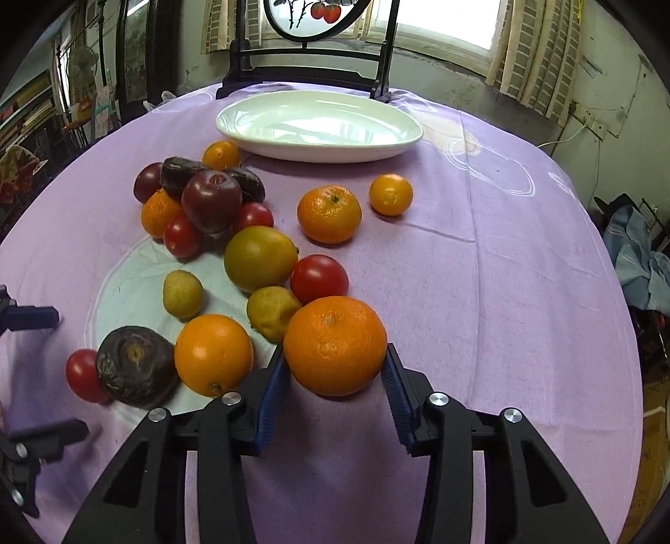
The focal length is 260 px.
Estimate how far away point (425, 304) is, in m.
0.154
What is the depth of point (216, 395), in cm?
9.6
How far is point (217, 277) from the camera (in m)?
0.151
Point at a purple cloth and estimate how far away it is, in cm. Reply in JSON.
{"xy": [494, 289], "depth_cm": 16.4}
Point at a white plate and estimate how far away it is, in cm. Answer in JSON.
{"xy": [289, 125], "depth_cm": 29.0}
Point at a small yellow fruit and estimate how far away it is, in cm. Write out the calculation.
Pixel: (271, 306)
Opposite edges: (258, 331), (283, 287)
Span in pixels = sqrt((283 - 258)^2 + (331 - 287)^2) = 51 px
Real span ≈ 2.5 cm
Depth = focal length * real span / span in pixels = 260 * 2.5 / 51 = 12.7 cm
